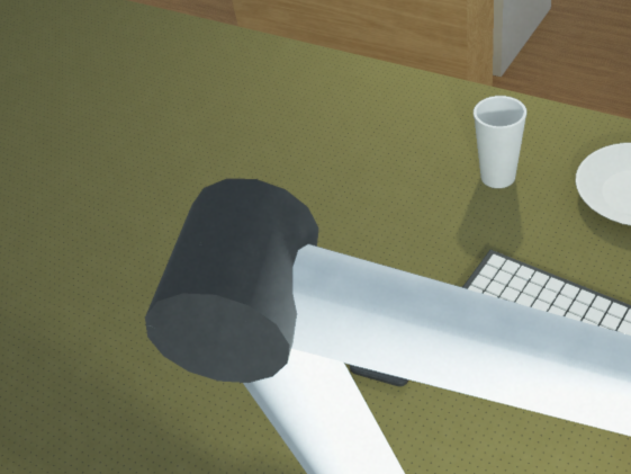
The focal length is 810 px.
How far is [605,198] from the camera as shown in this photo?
102.9cm

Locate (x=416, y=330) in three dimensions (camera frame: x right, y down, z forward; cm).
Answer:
(4.1, 3.8, 32.4)

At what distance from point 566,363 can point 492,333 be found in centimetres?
3.5

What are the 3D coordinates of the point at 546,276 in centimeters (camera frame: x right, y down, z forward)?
(27.2, 4.7, 93.7)

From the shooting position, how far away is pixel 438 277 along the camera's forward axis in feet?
3.22

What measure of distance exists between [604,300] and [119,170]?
714 mm

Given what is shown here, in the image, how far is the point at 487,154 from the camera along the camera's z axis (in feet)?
3.40

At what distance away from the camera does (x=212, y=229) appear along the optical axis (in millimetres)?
318

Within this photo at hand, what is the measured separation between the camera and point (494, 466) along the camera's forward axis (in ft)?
2.62

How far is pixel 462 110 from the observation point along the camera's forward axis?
3.945 feet

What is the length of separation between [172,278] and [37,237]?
89.1 cm

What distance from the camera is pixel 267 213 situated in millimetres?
325

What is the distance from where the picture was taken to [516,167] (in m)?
1.07

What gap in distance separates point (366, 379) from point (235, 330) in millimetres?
606
